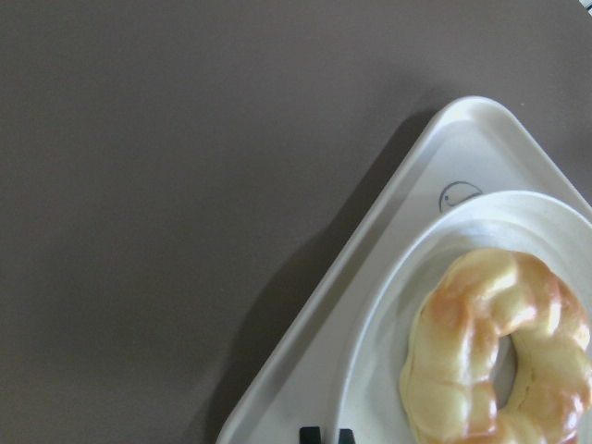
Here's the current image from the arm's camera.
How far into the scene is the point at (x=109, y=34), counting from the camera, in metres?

Around 0.157 m.

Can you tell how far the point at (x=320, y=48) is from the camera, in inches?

Around 7.6 in.

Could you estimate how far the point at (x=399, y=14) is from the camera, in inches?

Around 8.4 in.

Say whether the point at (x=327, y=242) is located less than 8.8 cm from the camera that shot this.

Nope.

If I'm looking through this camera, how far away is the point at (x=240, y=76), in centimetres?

Around 17.7 cm.

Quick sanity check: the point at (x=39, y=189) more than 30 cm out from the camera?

Nope.

